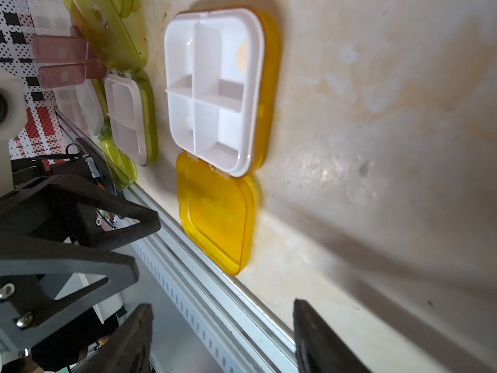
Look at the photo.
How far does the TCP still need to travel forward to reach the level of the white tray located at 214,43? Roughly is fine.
The gripper's remaining advance to be level with the white tray located at 214,43 is 0.06 meters.

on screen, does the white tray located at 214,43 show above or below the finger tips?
The white tray located at 214,43 appears above the finger tips in the image.

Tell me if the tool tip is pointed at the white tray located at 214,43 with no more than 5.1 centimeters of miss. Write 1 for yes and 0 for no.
0

